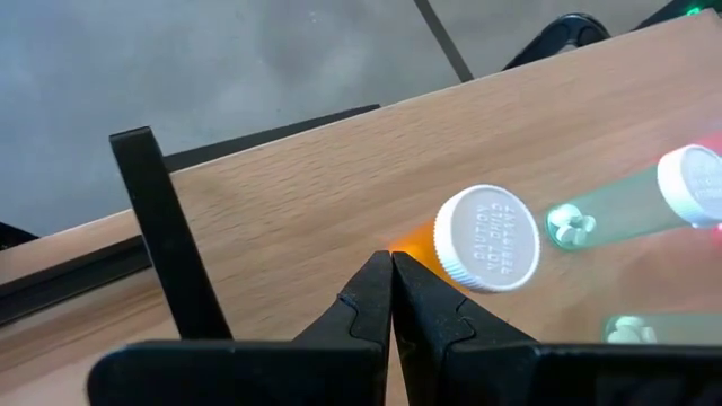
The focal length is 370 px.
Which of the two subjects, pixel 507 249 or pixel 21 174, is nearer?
pixel 507 249

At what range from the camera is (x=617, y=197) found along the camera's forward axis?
0.445 feet

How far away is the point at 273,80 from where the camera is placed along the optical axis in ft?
4.118

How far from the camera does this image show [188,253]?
0.095 meters

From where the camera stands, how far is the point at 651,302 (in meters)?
0.172

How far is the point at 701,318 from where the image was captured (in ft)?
0.579

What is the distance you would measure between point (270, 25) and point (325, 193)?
4.534ft

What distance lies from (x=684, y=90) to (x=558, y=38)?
218 mm

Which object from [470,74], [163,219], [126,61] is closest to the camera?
[163,219]

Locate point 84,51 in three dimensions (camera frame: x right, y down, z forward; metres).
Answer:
(-0.866, -0.479, 1.119)

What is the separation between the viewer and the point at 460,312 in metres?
0.069

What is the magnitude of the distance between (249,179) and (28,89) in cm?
134.3

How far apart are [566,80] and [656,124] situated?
0.062m

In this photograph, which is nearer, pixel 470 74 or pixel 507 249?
pixel 507 249

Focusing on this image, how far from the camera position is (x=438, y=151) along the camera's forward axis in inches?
6.47

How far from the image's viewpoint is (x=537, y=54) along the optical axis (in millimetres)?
431

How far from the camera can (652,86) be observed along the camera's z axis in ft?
0.729

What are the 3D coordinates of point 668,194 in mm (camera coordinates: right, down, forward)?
(99, -4, 117)

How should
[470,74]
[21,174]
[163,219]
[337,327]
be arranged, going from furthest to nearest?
[470,74], [21,174], [163,219], [337,327]

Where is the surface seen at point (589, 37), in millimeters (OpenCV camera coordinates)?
(248, -185, 397)

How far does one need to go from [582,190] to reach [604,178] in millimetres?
17

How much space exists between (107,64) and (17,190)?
446 mm

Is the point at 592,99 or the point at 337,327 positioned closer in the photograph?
the point at 337,327

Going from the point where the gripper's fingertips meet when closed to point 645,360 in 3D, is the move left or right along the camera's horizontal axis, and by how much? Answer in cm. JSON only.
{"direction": "right", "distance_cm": 1.7}

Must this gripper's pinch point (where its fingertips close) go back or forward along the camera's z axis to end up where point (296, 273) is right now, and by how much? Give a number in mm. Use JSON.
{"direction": "forward", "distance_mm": 21}

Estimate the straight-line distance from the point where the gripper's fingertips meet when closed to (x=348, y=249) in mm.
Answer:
33

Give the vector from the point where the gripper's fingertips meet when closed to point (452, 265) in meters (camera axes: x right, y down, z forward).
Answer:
(0.016, -0.002, -0.003)
